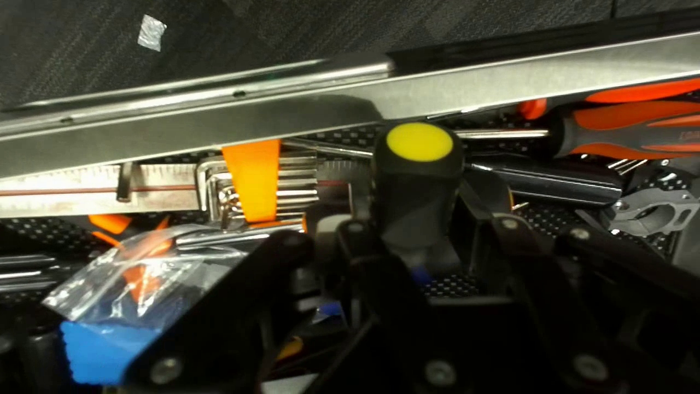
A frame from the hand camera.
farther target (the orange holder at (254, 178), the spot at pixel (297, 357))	spot at pixel (297, 357)
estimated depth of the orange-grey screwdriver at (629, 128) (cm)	20.6
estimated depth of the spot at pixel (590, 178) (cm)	21.9
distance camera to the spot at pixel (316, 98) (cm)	16.2
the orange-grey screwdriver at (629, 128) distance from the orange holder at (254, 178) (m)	0.195
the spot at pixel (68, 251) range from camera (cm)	22.9
